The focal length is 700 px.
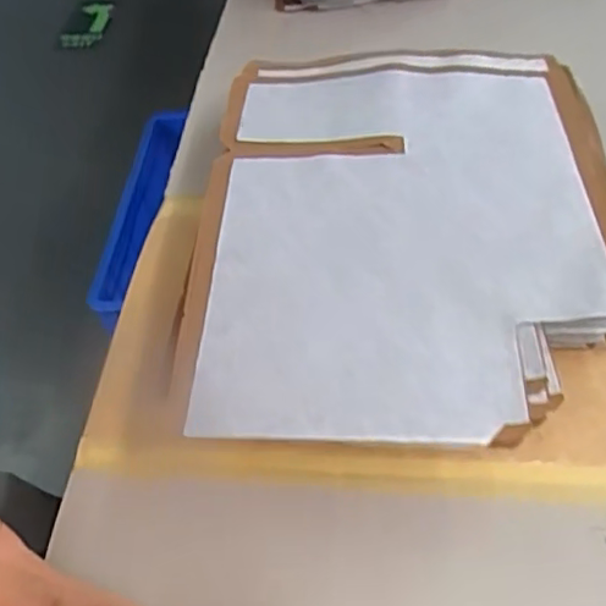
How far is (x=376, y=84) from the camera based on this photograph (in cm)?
40.0

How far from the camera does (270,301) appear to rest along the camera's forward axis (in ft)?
1.020

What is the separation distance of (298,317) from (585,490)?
0.448 ft

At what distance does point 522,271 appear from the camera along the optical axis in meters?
0.303

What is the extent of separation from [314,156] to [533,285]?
133mm

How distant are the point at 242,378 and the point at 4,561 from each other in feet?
0.356

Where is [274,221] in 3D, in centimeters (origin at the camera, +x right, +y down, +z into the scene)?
(-1.4, -3.9, 33.5)

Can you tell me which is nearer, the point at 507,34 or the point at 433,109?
the point at 433,109

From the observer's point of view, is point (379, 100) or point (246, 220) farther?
point (379, 100)

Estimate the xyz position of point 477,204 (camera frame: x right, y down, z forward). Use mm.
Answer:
(81, -46, 325)

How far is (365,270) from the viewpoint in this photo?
0.313m

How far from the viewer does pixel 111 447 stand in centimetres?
31.4

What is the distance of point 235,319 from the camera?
306 mm

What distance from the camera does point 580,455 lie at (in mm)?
296

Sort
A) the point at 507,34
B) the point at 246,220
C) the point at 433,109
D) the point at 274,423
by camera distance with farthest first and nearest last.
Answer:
1. the point at 507,34
2. the point at 433,109
3. the point at 246,220
4. the point at 274,423

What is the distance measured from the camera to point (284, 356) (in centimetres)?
29.1

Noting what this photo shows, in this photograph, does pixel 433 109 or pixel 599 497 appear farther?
pixel 433 109

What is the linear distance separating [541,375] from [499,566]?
75 mm

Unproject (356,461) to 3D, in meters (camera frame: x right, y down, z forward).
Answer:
(0.023, 0.068, 0.301)

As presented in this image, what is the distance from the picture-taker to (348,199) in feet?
1.125

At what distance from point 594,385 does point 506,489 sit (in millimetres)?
68

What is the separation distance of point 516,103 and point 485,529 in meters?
0.220

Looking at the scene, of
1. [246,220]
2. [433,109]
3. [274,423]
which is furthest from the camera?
[433,109]
